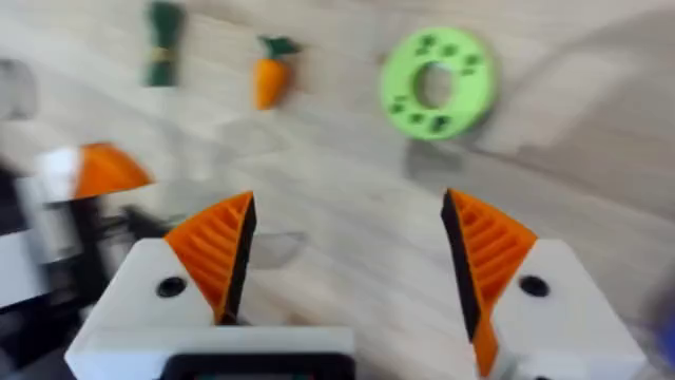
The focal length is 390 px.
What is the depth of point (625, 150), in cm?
27.2
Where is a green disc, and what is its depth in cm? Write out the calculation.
Position in the image: (446, 46)
Edges: (381, 83), (496, 83)
Apparent size = 496 - 381 = 115 px
True size ≈ 9.0 cm
Distance from the camera = focal length * true size / apparent size = 390 * 9.0 / 115 = 30.5 cm
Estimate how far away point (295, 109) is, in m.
0.398
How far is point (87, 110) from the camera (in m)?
0.582
